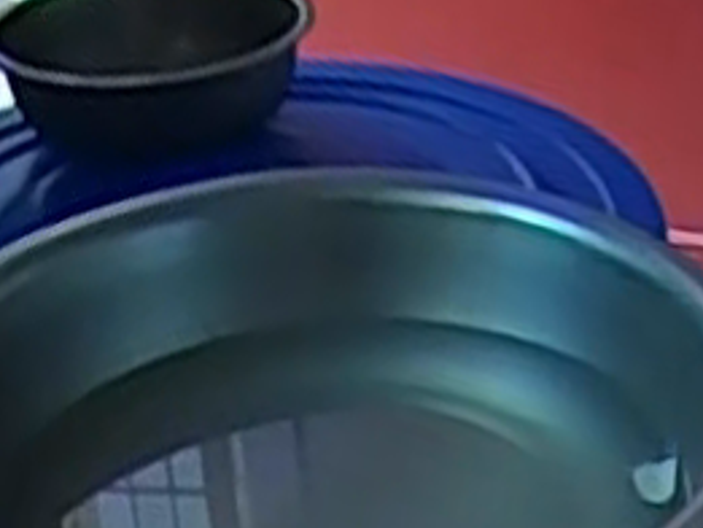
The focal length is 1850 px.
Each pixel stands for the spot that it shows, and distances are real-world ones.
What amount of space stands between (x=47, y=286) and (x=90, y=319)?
0.028 metres

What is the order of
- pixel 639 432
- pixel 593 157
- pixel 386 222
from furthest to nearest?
pixel 593 157 > pixel 386 222 > pixel 639 432

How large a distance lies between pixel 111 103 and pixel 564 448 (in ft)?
1.685

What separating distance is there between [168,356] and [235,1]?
0.542m

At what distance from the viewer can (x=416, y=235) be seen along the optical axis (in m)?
0.872

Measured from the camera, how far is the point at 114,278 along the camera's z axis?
81.6 centimetres

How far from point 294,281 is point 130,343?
8.1cm

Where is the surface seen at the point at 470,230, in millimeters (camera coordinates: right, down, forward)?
(56, -16, 867)

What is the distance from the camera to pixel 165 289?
83.1 cm

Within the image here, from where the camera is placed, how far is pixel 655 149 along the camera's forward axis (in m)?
2.178

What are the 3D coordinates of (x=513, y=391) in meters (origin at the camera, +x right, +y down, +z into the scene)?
(0.074, 0.059, 0.844)

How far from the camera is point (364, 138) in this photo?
128.6 centimetres

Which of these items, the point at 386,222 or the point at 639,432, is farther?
the point at 386,222

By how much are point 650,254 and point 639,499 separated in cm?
11.1

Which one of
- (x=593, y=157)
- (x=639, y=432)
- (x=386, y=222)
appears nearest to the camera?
(x=639, y=432)

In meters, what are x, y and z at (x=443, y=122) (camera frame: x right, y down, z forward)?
(0.062, -0.096, 1.261)

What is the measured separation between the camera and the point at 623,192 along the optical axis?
1.222 meters

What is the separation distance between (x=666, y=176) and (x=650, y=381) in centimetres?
138.5

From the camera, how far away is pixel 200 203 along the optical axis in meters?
0.830

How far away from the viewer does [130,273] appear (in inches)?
32.23

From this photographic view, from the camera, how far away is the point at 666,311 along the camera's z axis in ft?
2.561

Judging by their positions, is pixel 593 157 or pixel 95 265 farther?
pixel 593 157
